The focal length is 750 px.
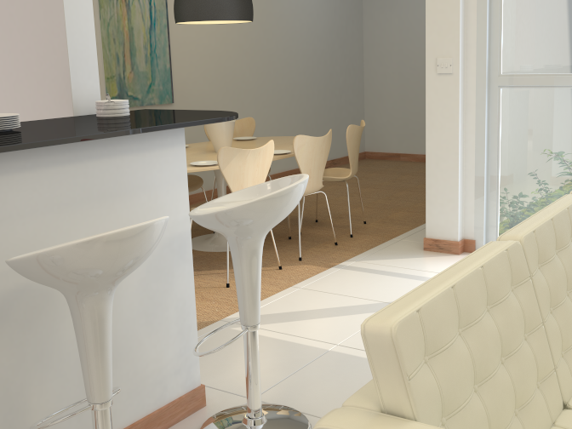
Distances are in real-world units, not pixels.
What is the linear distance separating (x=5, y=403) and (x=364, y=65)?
8.48 metres

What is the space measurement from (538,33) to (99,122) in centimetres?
324

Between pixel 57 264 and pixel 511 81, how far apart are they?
3.90 meters

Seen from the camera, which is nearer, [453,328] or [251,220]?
[453,328]

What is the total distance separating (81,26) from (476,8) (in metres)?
2.87

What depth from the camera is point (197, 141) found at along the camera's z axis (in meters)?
7.65

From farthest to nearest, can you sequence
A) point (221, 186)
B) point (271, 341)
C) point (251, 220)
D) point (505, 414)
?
1. point (221, 186)
2. point (271, 341)
3. point (251, 220)
4. point (505, 414)

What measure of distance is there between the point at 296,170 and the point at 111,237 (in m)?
7.21

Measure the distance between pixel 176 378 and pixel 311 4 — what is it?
6861mm

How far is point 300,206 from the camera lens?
24.2ft

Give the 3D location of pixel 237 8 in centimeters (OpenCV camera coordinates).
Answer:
(-35, -149, 548)

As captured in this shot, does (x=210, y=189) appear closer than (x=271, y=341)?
No

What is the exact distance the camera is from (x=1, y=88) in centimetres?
357

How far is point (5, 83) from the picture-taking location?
3.54 m

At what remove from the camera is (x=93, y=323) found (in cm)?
218

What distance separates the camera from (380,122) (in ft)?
33.7

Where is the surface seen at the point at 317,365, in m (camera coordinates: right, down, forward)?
(0.15, 0.72, 3.57)

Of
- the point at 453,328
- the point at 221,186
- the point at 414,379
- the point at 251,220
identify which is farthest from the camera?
the point at 221,186

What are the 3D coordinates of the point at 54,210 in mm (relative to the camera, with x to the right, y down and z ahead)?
(-756, -13, 2512)

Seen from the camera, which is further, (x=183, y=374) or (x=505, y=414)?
(x=183, y=374)

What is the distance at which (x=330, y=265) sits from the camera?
5.26 m

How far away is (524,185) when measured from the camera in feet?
17.0

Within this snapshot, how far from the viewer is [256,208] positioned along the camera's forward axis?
8.38 ft
